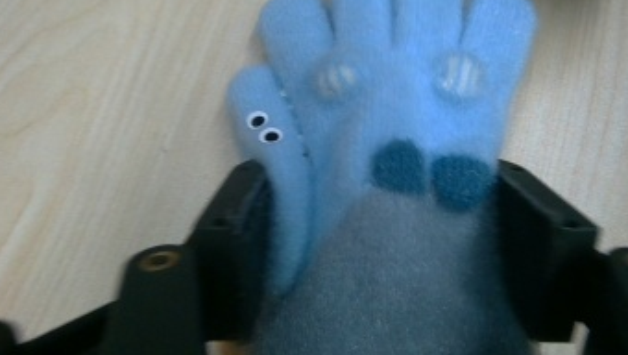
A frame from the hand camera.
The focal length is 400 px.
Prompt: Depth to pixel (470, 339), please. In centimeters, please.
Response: Roughly 6.8 cm.

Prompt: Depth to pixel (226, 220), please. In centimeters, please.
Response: Roughly 7.1 cm.

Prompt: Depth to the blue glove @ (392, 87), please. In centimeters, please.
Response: Roughly 8.6 cm.

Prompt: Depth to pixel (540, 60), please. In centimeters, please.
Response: Roughly 11.8 cm.

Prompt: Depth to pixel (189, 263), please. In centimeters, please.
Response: Roughly 6.6 cm.

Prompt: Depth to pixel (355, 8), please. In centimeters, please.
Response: Roughly 9.6 cm.

